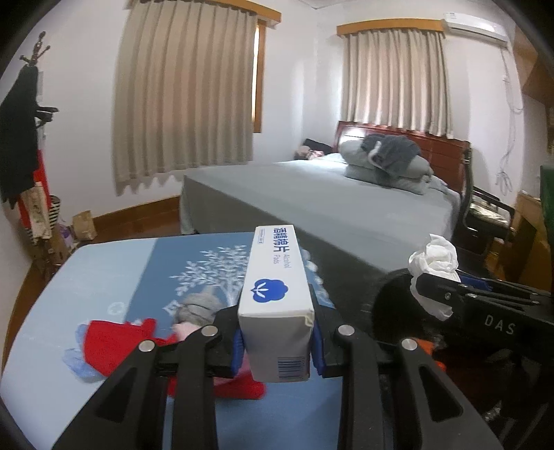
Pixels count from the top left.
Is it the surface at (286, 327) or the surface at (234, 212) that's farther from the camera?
surface at (234, 212)
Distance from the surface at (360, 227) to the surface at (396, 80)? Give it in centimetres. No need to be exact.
236
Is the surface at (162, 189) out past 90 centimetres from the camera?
Yep
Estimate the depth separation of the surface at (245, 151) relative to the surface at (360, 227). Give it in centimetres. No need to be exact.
159
